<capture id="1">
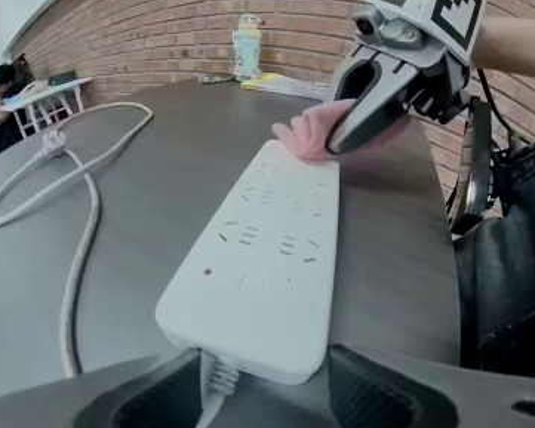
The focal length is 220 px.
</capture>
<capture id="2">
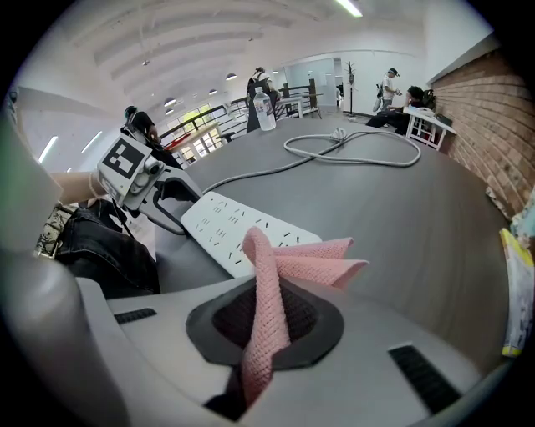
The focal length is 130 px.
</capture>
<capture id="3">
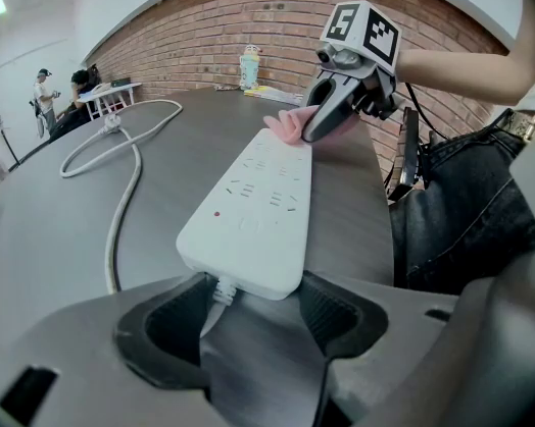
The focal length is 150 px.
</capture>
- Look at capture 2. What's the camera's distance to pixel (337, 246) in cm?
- The camera is separated from pixel (337, 246) by 12.2 cm.
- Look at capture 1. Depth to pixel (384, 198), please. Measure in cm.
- Pixel (384, 198) lies at roughly 23.9 cm from the camera.
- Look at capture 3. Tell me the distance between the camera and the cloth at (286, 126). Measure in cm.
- The distance from the camera to the cloth at (286, 126) is 18.5 cm.
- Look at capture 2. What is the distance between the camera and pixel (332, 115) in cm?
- Measured from the camera, pixel (332, 115) is 348.7 cm away.
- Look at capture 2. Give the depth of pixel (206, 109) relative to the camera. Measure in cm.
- The distance from the camera to pixel (206, 109) is 360.6 cm.
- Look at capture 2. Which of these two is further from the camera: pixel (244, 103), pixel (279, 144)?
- Comparing how far pixel (244, 103) and pixel (279, 144) are from the camera, the farther is pixel (244, 103).
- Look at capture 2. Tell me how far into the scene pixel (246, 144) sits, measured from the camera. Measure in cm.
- Pixel (246, 144) lies at roughly 48.1 cm from the camera.
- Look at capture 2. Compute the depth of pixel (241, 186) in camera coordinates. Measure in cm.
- The estimated depth of pixel (241, 186) from the camera is 27.7 cm.
